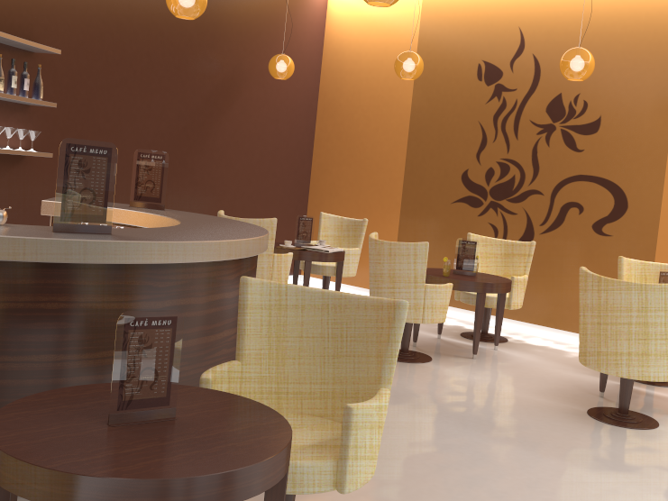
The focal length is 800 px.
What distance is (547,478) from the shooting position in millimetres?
4206

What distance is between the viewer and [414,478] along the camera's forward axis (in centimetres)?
404

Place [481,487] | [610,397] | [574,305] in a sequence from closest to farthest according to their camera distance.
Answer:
1. [481,487]
2. [610,397]
3. [574,305]

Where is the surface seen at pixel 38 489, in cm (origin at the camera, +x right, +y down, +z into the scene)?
(-73, 59, 205)

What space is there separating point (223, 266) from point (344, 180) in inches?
247

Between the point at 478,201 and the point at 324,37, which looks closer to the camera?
the point at 478,201

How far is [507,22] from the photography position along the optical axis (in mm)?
8660

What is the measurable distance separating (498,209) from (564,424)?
12.8 ft

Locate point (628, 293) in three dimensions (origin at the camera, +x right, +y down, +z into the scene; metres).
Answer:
(1.89, 0.28, 5.07)

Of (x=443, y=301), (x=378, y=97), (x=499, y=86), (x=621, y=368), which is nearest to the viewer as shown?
(x=621, y=368)

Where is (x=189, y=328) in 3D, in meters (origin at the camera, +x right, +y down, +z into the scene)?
(-0.69, 0.37, 3.86)

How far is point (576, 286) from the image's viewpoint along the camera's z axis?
818 centimetres

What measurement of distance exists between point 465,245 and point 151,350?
5.18 meters

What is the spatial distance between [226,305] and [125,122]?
4491mm

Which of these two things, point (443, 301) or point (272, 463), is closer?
point (272, 463)

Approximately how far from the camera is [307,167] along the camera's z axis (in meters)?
10.5

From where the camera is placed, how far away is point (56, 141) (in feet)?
23.7

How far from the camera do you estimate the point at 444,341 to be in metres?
7.64

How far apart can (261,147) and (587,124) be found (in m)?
3.91

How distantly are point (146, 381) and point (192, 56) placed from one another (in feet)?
22.5

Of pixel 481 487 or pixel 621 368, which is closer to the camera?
pixel 481 487

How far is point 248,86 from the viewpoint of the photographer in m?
9.51

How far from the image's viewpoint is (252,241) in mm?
4213
